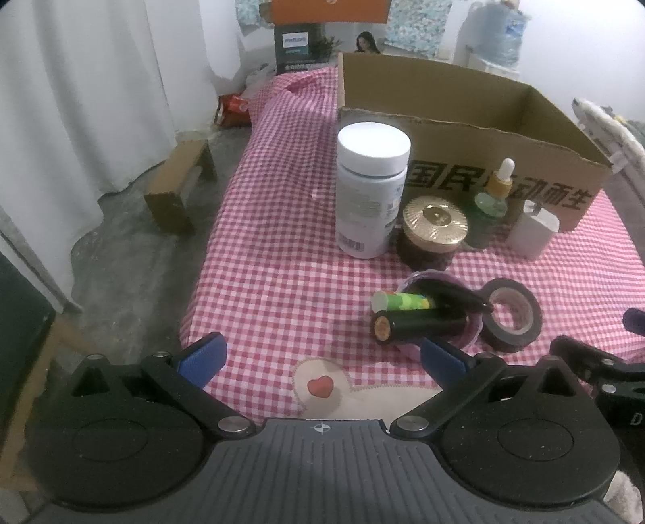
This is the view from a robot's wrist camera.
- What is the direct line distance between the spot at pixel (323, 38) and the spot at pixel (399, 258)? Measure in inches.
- Roughly 42.4 in.
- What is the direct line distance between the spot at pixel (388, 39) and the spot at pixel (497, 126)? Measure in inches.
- Roughly 58.1 in.
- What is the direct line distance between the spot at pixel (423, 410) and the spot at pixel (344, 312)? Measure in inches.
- Roughly 6.4 in.
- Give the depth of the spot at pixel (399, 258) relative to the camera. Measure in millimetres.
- Roughly 261 mm.
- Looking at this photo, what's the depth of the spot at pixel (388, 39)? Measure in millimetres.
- Roughly 1366 mm.
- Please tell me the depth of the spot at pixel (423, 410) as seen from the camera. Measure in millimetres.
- Roughly 68 mm.
